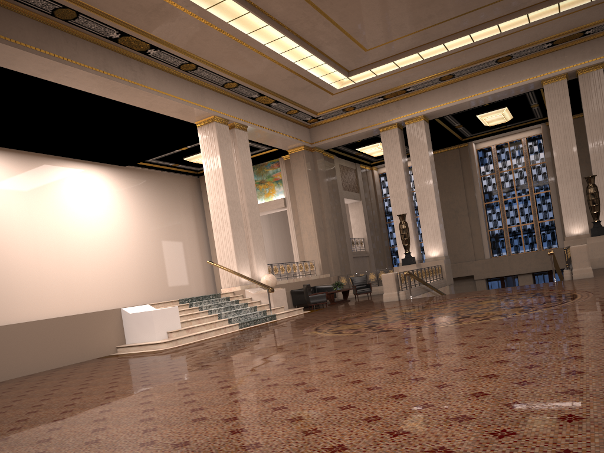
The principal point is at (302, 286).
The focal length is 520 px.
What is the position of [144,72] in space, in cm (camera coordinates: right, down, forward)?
(-404, -548, 1334)

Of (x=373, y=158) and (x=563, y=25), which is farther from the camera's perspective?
(x=373, y=158)

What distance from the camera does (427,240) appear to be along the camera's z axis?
19533mm

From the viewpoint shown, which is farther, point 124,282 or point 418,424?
point 124,282

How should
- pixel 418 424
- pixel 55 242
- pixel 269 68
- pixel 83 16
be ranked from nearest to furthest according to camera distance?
pixel 418 424 → pixel 83 16 → pixel 269 68 → pixel 55 242

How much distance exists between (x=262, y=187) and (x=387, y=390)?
64.6 ft

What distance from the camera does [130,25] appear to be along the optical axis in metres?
11.8

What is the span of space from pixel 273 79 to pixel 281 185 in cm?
657

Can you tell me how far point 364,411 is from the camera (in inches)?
139

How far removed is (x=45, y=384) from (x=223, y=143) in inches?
411

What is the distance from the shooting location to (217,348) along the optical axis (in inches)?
358

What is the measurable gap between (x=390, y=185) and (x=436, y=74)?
13.8 ft

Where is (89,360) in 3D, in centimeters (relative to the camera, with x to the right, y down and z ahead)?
(-437, 152, 1070)

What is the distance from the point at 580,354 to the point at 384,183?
2436cm

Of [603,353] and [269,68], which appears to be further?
[269,68]

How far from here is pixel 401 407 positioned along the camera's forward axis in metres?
3.50

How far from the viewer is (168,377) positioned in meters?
6.56

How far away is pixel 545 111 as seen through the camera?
865 inches

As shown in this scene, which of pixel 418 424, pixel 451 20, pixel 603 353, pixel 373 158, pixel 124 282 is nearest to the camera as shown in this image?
pixel 418 424

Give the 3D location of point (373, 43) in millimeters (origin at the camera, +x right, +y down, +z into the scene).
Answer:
(2069, -7010, 15002)

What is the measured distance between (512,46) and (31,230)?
1626 centimetres

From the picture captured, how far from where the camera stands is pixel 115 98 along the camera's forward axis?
530 inches

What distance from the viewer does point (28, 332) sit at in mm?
9650
